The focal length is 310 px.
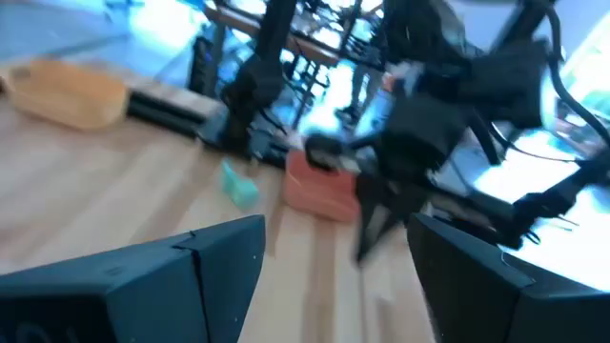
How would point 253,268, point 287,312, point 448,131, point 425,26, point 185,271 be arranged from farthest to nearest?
point 287,312 > point 425,26 > point 448,131 > point 253,268 > point 185,271

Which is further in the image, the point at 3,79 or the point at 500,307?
the point at 3,79

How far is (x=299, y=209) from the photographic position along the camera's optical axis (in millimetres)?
514

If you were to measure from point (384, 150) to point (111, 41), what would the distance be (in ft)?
10.921

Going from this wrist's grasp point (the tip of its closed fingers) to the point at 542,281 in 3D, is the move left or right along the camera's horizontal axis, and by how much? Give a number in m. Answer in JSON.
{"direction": "right", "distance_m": 0.036}

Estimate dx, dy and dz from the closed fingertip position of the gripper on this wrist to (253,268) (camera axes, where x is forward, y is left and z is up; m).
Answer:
(-0.018, 0.026, -0.009)

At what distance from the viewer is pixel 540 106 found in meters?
0.243

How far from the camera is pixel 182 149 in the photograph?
1.784 feet

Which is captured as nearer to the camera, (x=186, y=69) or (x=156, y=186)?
(x=156, y=186)

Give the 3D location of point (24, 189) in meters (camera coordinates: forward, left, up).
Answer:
(0.368, 0.342, -0.017)

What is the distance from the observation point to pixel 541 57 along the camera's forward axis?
24.6 centimetres

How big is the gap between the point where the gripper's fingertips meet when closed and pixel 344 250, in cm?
38.6

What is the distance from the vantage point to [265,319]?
1.130 feet

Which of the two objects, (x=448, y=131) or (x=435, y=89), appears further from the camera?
(x=435, y=89)

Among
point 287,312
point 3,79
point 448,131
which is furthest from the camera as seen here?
point 3,79

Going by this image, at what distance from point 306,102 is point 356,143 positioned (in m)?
2.698

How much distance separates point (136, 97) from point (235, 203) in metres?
0.317

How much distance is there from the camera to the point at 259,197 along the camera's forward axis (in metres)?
0.512

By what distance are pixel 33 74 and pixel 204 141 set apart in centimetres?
28.7

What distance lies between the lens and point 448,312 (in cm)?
8.1

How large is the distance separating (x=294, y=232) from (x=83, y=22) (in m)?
3.568

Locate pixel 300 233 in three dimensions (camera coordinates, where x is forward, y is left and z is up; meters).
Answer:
(0.476, 0.012, -0.091)

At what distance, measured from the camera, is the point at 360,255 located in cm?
25.9

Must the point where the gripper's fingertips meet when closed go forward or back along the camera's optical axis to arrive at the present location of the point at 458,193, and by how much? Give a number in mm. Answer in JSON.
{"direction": "forward", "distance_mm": 155}

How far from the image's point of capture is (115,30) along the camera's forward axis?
303.6 cm

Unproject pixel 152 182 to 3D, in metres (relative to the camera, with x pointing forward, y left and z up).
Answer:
(0.451, 0.229, -0.011)

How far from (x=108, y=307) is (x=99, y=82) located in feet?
2.033
